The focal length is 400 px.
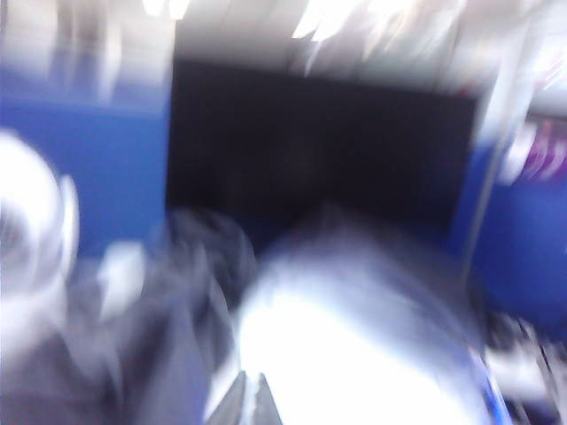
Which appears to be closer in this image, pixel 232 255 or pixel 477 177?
pixel 232 255

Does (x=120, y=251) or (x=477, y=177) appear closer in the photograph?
(x=120, y=251)

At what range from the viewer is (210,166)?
27.99 inches

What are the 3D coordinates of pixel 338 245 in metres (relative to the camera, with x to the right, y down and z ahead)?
(0.073, 0.049, 0.614)

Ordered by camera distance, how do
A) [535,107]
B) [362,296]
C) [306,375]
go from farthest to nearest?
[535,107] → [362,296] → [306,375]

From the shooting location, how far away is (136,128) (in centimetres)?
76.8

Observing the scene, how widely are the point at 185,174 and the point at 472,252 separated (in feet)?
2.634

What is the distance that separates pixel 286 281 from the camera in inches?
22.28

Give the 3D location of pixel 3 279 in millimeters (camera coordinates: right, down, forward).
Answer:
(-406, 93, 568)

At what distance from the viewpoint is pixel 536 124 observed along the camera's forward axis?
955 mm

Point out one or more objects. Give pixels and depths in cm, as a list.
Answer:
- clothes [168,293]: 46.3 cm
- backpack [354,345]: 50.3 cm

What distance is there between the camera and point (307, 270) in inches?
22.81

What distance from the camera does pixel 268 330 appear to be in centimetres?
48.6

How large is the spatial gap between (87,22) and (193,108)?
0.240 meters

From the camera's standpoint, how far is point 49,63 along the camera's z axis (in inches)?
27.72

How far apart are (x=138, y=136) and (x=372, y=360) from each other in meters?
0.583

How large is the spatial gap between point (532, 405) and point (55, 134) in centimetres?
93.5

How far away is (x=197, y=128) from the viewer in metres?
0.681
